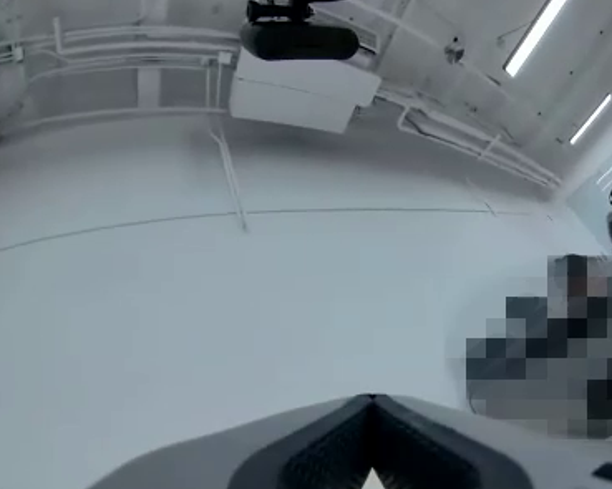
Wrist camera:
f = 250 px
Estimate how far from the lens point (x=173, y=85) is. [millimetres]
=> Its depth is about 1736 millimetres.
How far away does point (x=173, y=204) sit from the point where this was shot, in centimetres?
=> About 121.7 centimetres from the camera.
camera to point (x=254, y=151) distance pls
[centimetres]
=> 168.1 centimetres from the camera.
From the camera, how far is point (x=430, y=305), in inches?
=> 46.4 inches or so.
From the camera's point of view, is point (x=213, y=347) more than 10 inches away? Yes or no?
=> Yes.
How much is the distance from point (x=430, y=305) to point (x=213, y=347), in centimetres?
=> 104.0 centimetres
